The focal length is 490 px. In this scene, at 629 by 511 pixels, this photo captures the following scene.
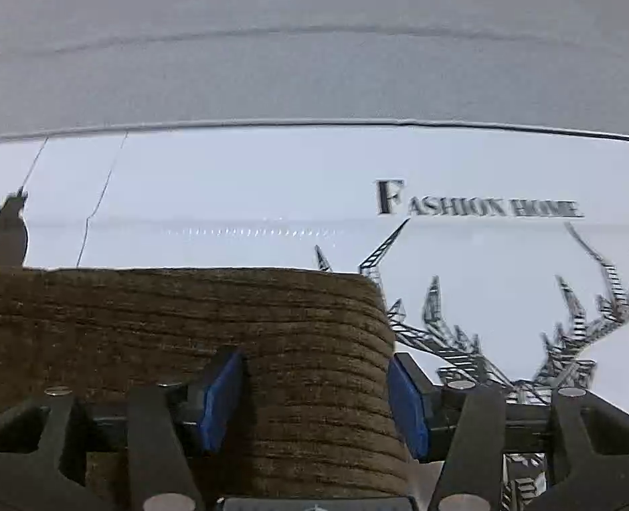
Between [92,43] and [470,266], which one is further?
[92,43]

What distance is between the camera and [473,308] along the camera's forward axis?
0.261 m

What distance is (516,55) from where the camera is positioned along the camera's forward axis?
1.315 ft

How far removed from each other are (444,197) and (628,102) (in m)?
0.228

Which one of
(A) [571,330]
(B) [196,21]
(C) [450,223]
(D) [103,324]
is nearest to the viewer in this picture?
(D) [103,324]

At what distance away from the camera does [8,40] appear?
450mm

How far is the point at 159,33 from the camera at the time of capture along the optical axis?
1.409 feet

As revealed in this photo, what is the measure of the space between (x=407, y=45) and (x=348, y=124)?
0.402ft

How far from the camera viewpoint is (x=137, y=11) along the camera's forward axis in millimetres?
458

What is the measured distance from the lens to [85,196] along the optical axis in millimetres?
314

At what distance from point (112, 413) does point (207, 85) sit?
1.098 feet

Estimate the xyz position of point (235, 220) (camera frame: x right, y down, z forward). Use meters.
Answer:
(-0.048, -0.021, 0.299)

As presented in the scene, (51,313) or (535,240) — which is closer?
(51,313)

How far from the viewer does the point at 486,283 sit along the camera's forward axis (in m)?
0.269

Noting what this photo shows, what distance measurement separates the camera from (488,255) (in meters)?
0.280

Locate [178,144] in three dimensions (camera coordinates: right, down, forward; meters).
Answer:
(-0.096, -0.078, 0.340)

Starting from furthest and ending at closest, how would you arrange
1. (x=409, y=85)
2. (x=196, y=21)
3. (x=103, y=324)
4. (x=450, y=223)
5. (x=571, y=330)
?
(x=196, y=21) > (x=409, y=85) > (x=450, y=223) > (x=571, y=330) > (x=103, y=324)

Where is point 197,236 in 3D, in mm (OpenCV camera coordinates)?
(-69, -11, 293)

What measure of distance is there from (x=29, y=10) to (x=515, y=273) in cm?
59.5

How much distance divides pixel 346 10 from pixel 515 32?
0.549 feet

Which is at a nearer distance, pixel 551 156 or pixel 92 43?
pixel 551 156

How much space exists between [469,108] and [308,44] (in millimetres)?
152

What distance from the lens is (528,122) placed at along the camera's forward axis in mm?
346
